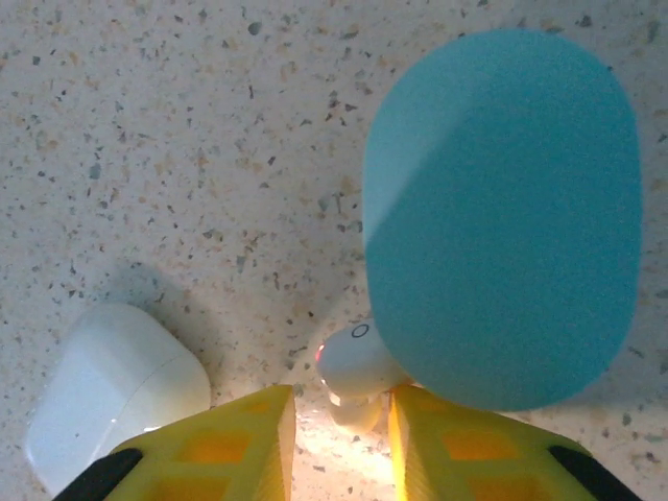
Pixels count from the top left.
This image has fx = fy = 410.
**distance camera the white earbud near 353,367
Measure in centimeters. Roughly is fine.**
Around 8 centimeters

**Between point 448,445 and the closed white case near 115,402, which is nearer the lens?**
Point 448,445

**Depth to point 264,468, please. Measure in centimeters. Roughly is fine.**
Around 6 centimeters

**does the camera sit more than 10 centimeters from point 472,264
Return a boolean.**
False

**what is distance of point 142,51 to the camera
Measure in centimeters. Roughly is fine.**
Around 11 centimeters

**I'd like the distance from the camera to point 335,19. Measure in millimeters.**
Around 90 millimeters

